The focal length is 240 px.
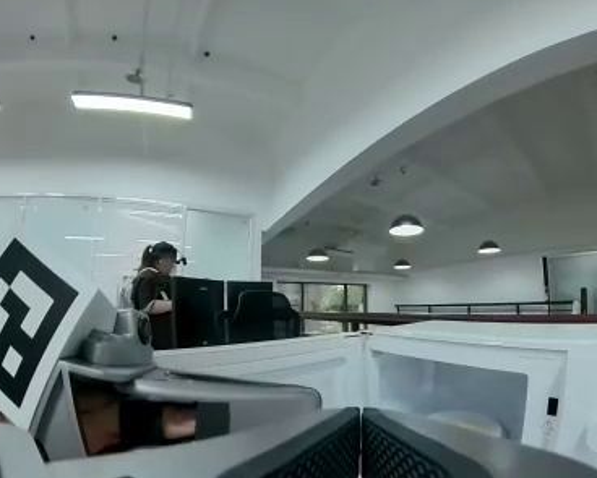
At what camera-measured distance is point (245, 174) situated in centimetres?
387.4

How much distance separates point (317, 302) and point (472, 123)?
5056mm

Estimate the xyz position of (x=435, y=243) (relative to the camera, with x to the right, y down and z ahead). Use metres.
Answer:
(3.580, 0.012, 5.841)

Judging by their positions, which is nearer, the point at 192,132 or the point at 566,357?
the point at 566,357

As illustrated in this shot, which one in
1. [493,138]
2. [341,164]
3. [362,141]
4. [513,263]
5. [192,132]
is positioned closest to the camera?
[362,141]

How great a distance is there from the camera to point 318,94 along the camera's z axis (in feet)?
9.097

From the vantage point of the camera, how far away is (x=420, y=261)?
601.8 cm

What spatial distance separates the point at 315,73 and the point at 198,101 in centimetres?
156.5

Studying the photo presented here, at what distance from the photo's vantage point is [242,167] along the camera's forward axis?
12.706 ft

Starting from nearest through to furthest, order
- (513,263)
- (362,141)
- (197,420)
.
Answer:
(197,420), (362,141), (513,263)

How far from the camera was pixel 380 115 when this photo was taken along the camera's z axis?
5.431 feet

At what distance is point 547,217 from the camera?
365.1cm

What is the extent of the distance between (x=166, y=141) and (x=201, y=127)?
54.8 cm

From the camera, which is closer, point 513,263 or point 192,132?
point 192,132

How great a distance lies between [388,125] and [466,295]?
546.1 centimetres

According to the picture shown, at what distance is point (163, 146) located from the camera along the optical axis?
3497mm

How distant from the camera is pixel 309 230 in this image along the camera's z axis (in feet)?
20.880

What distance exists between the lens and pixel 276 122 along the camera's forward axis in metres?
3.693

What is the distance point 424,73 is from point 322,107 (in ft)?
4.764

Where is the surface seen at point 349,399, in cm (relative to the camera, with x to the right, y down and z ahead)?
(8.1, 28.8, 37.3)

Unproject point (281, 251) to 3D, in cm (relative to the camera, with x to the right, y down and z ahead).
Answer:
(-41.5, 30.6, 605.6)

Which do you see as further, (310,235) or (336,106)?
(310,235)

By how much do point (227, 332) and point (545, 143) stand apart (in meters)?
4.633
